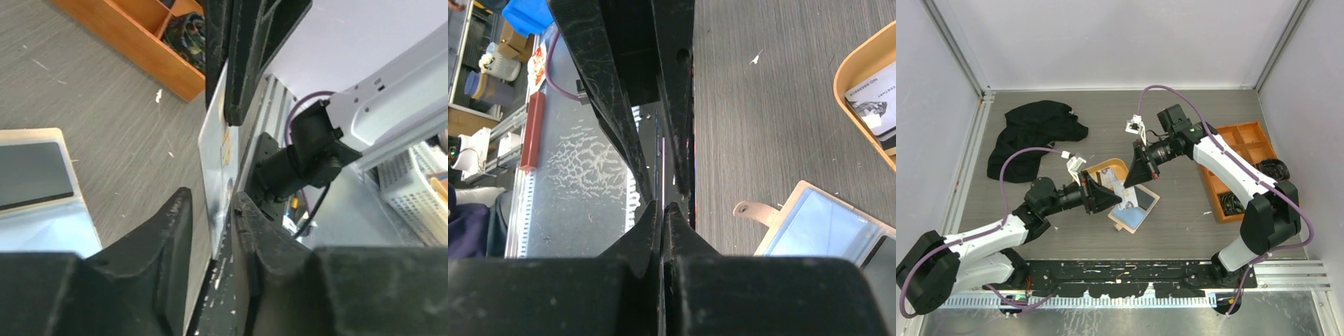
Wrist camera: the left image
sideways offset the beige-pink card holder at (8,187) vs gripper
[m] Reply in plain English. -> 0.160 m to the left.
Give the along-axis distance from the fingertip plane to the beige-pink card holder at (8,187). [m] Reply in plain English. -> It's 0.075 m.
